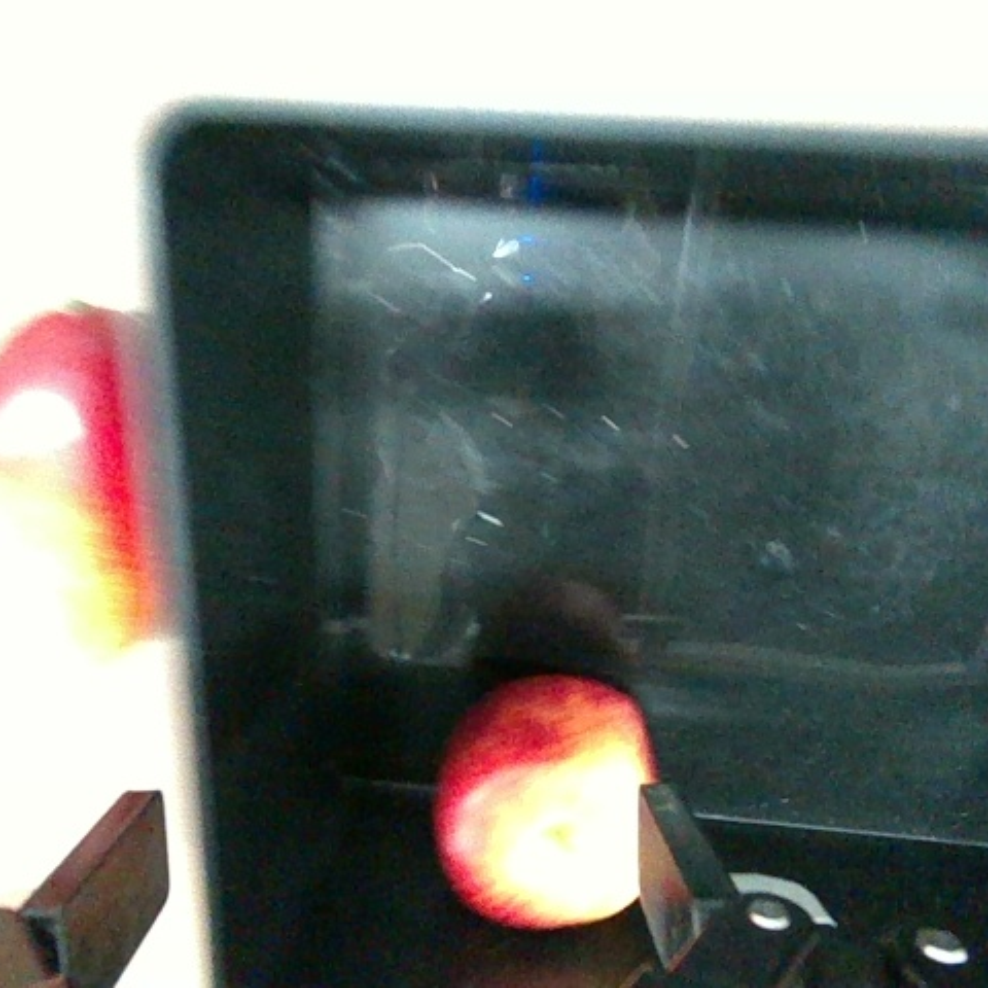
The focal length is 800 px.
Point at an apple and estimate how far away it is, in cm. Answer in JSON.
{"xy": [548, 760], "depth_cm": 23.4}
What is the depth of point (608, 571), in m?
0.264
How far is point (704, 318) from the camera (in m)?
0.233
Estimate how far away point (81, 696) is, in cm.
30.6
